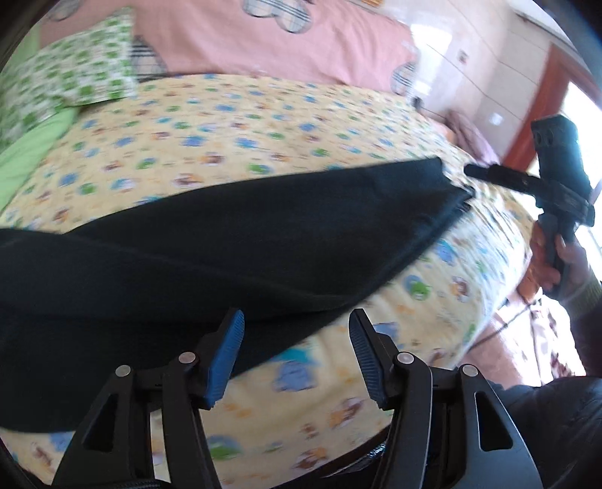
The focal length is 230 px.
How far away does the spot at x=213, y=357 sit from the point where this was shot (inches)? About 2.9 in
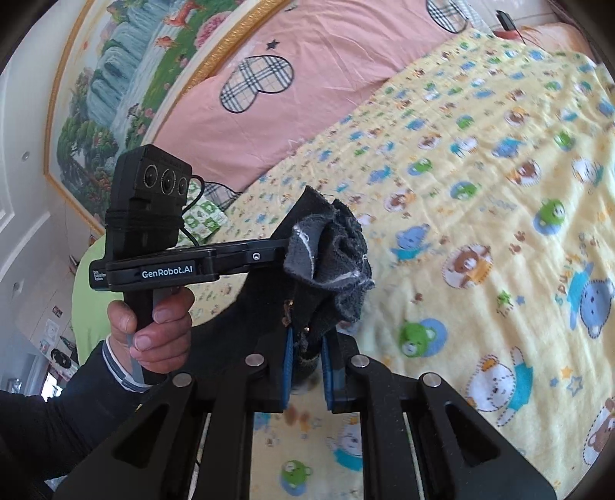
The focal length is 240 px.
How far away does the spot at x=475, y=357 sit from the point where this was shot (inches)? About 3.3 in
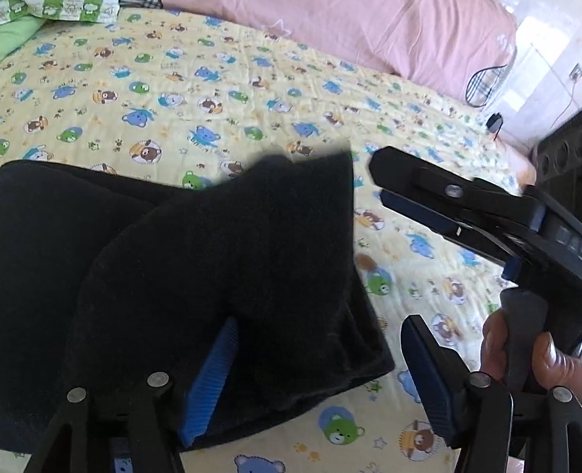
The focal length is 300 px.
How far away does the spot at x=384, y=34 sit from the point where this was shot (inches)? About 21.1 in
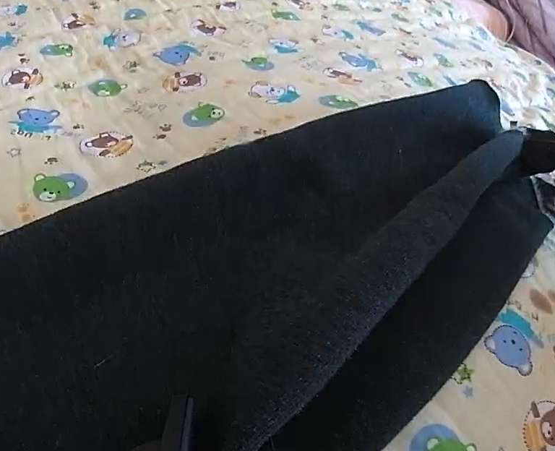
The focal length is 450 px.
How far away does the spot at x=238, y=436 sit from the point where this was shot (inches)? About 3.5 in
